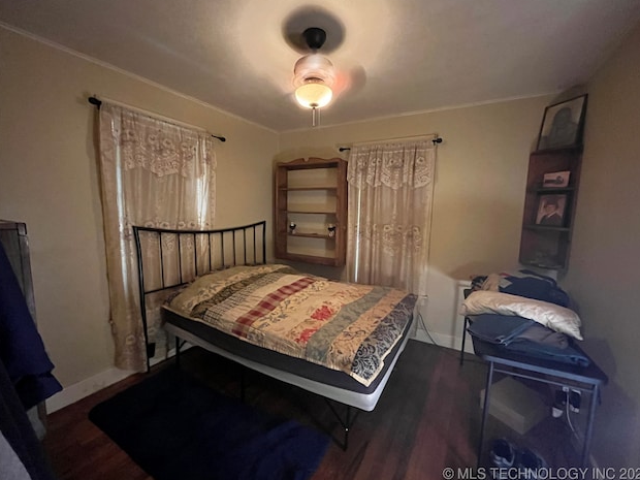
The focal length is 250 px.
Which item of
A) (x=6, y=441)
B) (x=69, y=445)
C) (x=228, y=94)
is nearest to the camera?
(x=6, y=441)

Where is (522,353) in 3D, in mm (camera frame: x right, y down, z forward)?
(1033, 577, 1276)

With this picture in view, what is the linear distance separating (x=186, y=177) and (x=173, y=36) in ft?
3.57

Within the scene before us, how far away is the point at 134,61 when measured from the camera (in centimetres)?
179

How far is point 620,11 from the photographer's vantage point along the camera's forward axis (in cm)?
121

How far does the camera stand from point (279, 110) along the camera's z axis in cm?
265

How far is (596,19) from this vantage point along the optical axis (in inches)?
49.5

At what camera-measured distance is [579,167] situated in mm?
1758

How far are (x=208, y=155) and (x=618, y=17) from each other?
285 cm

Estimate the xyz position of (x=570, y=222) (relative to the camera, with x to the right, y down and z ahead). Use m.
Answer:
(1.80, -0.13, 1.79)

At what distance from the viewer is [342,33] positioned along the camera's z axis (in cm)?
141

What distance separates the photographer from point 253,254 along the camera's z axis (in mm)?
3220

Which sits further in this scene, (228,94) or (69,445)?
(228,94)

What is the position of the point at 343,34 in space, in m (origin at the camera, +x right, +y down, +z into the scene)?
(0.13, -1.14, 1.42)

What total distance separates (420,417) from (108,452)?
1.93 meters

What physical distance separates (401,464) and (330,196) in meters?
2.52

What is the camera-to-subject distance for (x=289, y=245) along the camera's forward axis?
350 cm

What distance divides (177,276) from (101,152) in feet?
3.65

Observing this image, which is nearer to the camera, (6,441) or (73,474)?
(6,441)

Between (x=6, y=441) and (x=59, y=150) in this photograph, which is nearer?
(x=6, y=441)

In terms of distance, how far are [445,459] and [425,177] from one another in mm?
2199

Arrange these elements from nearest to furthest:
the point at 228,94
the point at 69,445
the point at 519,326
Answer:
the point at 519,326 → the point at 69,445 → the point at 228,94

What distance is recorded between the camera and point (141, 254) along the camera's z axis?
2.09m
